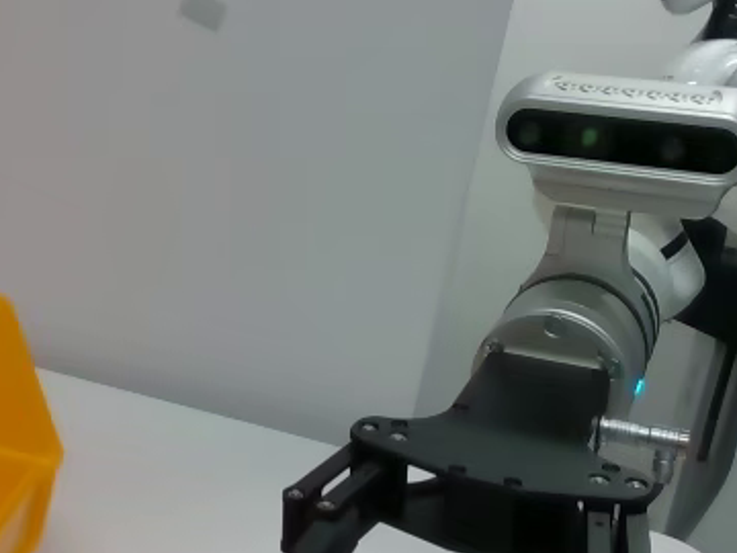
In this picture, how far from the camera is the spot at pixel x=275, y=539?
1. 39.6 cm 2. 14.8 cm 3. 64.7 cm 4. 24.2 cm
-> 3
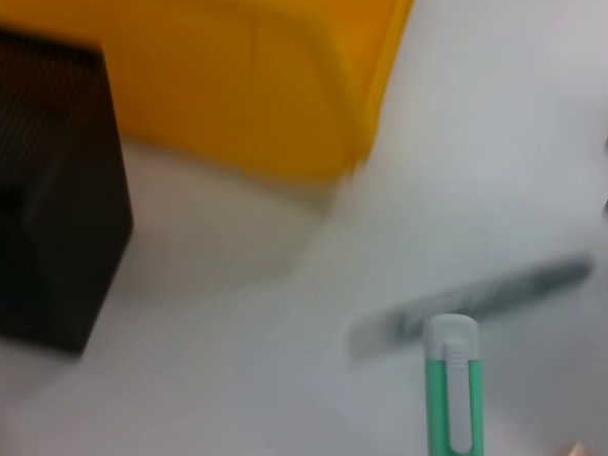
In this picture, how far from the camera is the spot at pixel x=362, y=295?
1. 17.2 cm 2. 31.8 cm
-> 2
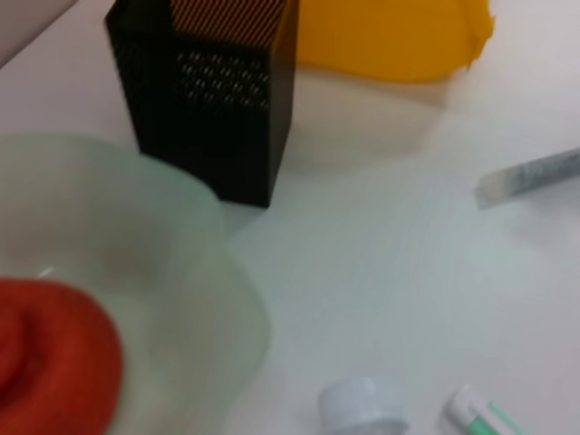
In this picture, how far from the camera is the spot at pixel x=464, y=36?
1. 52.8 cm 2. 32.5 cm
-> 2
